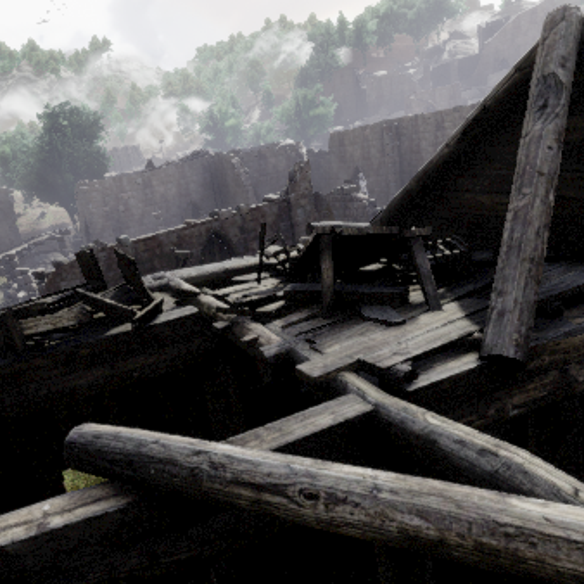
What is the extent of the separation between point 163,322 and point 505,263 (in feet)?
15.2

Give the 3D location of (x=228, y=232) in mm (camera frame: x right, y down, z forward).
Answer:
(-2822, -2415, 24242)

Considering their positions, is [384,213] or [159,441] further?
[384,213]

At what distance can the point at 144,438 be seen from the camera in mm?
4202

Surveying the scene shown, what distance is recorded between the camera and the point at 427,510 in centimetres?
308

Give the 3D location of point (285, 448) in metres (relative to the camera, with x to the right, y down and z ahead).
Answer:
(-0.06, 1.36, 4.62)

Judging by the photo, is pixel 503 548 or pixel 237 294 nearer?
pixel 503 548

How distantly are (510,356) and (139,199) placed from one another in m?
39.3

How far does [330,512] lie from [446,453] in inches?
54.0

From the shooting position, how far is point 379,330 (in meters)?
6.47

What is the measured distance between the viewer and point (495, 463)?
3.95m

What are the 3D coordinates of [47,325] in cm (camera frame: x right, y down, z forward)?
(-333, 48, 723)

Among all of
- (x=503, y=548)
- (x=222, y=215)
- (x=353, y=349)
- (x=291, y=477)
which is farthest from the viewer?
(x=222, y=215)

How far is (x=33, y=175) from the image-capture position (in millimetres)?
50980

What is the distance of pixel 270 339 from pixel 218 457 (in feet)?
10.1

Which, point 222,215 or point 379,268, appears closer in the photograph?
point 379,268

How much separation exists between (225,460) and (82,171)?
2156 inches

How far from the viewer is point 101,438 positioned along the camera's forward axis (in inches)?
172

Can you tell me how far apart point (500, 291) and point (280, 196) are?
20703mm

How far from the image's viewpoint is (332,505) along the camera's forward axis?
10.9 ft

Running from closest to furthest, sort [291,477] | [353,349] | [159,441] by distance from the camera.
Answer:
1. [291,477]
2. [159,441]
3. [353,349]

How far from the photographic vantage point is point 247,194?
40.9m

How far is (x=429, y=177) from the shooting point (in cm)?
1024
